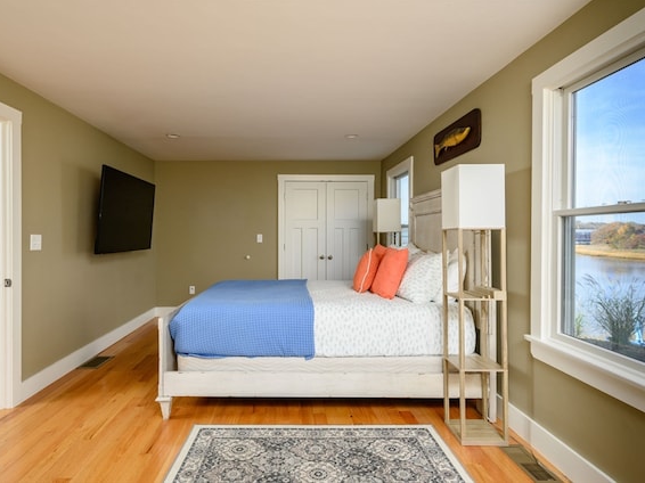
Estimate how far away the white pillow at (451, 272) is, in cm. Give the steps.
Edge pixels: (456, 248), (437, 303)
Real span ~ 41.4 cm
Span in the image = sqrt((456 - 437)**2 + (303 - 248)**2) = 58 px
Focal length ~ 390 px
Depth = focal length * real span / span in the image = 390 * 41.4 / 58 = 278.4 cm
